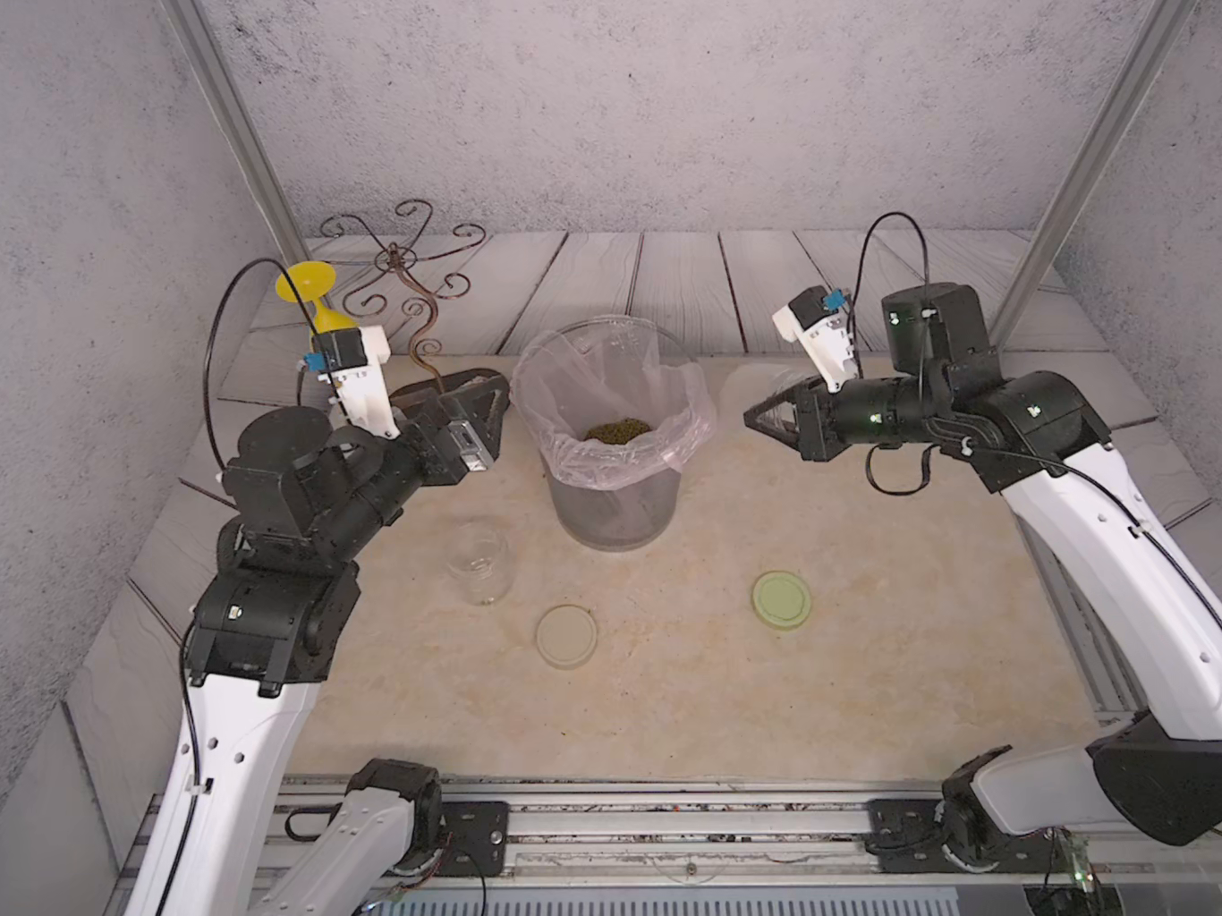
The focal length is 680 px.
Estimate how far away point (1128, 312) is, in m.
0.925
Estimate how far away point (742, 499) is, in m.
1.041
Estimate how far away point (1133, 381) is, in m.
0.916
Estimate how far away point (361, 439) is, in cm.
57.2
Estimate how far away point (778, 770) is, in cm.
79.6
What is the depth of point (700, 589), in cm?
94.7
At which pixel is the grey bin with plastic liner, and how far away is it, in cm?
(574, 376), 93.2 cm
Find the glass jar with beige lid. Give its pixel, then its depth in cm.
(482, 572), 86.7 cm
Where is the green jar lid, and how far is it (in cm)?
(779, 597), 92.6 cm
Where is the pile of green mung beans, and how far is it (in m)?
(627, 428), 1.028 m
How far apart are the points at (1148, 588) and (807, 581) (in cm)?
55.1
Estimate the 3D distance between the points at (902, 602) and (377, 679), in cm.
70.4
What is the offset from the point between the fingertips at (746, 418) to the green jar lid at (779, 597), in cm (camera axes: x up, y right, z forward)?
-25.1, 8.9, 25.7
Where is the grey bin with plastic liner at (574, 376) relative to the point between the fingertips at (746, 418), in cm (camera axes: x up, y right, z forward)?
5.4, -19.2, 26.4
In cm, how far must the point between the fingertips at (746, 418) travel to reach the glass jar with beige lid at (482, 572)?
41.5
